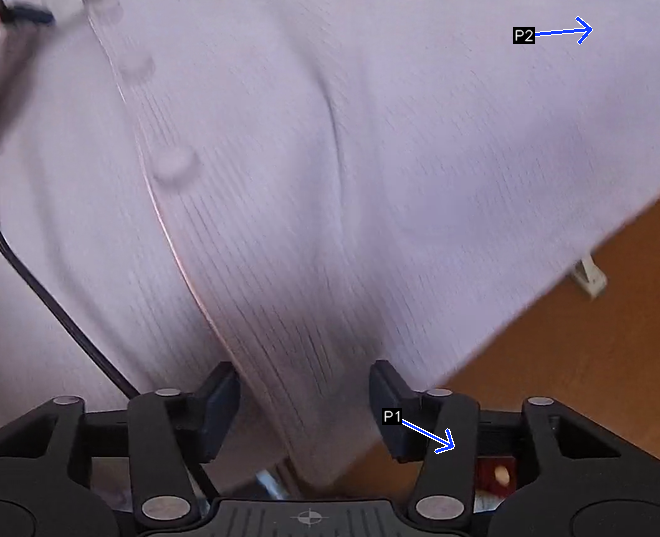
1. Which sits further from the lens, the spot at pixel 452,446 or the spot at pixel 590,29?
spot at pixel 590,29
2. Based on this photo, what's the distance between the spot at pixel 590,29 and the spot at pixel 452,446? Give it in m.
0.207
